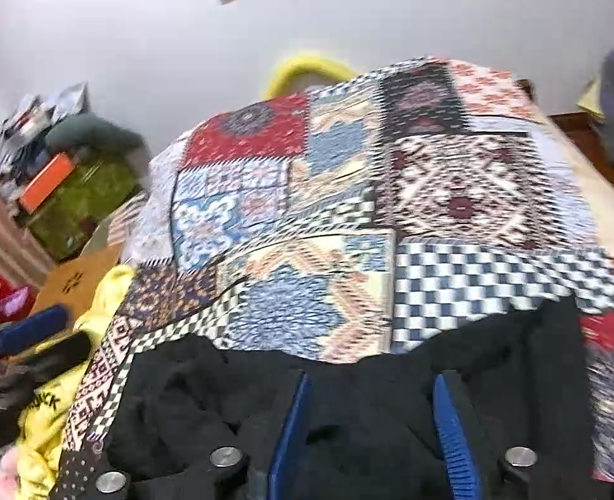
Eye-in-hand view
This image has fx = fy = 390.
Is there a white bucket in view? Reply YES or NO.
NO.
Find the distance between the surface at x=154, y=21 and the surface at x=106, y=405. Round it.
148 cm.
